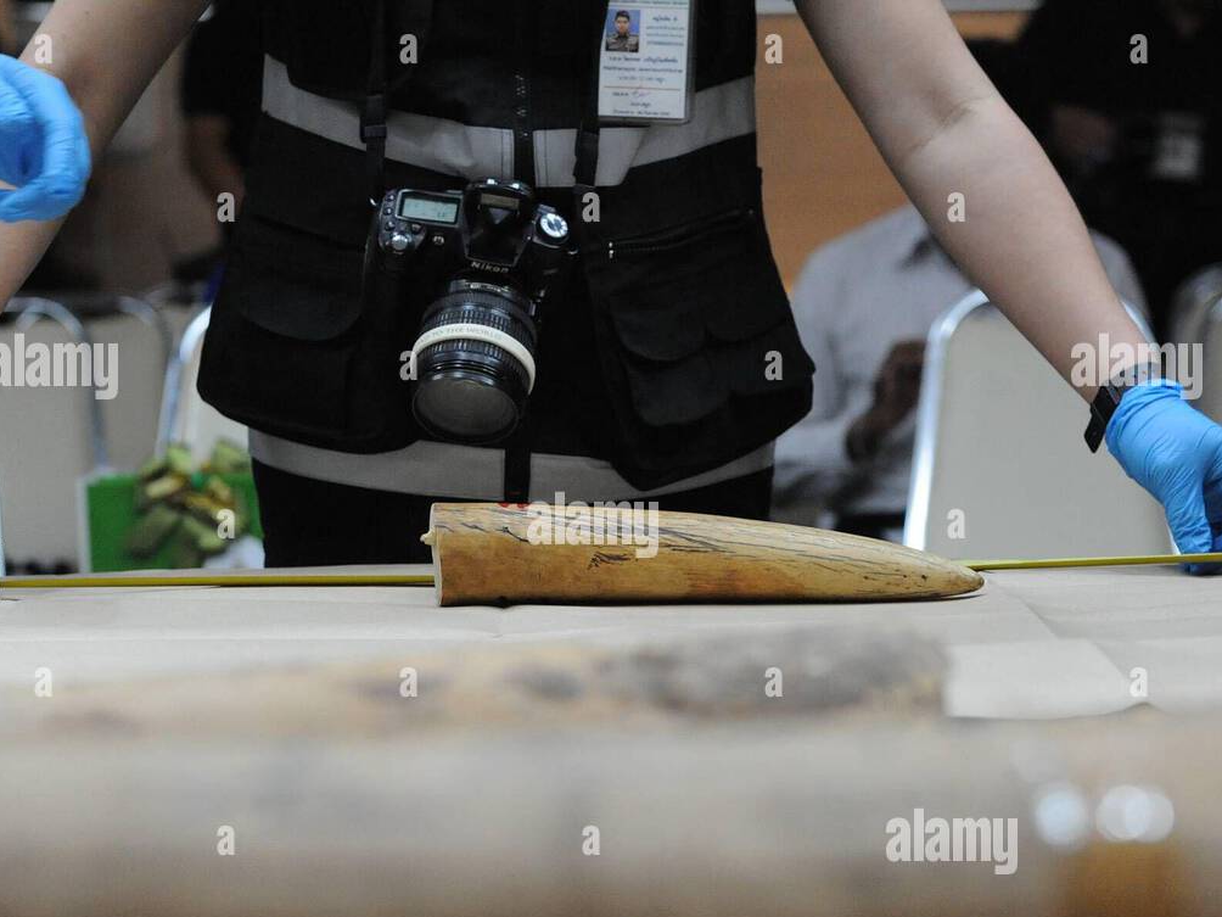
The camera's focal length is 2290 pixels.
[request] Grasp planning: width of the camera lens @ <475, 362> in meters?
[reply] roughly 0.07 m
